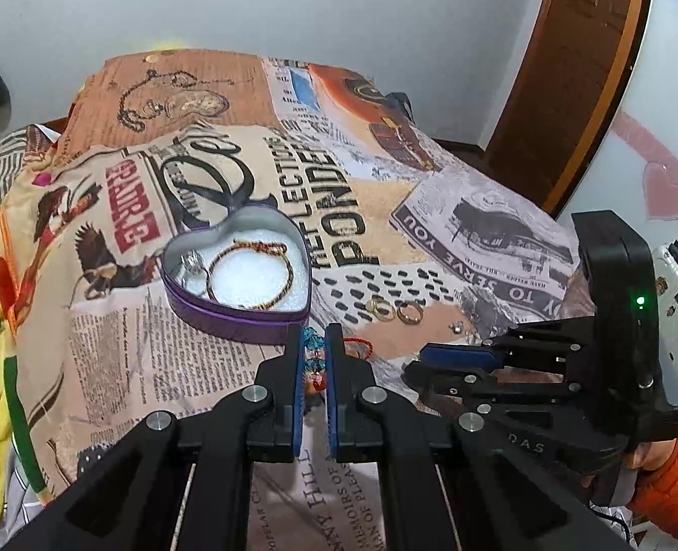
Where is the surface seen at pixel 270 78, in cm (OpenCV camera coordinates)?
(-15.2, -45.0, 60.1)

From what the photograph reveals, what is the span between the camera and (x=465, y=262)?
31.9cm

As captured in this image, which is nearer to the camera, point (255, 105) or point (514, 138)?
point (255, 105)

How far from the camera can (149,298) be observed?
18.6 cm

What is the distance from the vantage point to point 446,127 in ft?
6.16

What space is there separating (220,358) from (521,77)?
235.0cm

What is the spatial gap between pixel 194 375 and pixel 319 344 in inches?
3.01

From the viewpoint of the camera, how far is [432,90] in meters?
1.60

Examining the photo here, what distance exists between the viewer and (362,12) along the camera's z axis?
110.9 cm

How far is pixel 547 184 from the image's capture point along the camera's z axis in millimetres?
1612

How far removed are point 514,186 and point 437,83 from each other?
34.55 inches

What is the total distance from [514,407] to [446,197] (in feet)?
0.96

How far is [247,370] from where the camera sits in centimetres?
17.1

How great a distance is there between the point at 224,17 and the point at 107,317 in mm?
1403

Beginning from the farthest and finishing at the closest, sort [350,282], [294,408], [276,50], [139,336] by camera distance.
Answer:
1. [276,50]
2. [350,282]
3. [139,336]
4. [294,408]

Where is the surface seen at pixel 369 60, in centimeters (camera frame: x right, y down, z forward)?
(18.2, -111.2, 134.4)

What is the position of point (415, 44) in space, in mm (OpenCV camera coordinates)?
(448, -1247, 1326)

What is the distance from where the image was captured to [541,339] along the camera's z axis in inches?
6.97

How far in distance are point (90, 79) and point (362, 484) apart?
76.9cm

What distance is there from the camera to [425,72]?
1.49 m

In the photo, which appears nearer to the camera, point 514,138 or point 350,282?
point 350,282

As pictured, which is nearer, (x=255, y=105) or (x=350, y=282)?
(x=350, y=282)

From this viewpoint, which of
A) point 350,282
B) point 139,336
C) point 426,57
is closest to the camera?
point 139,336
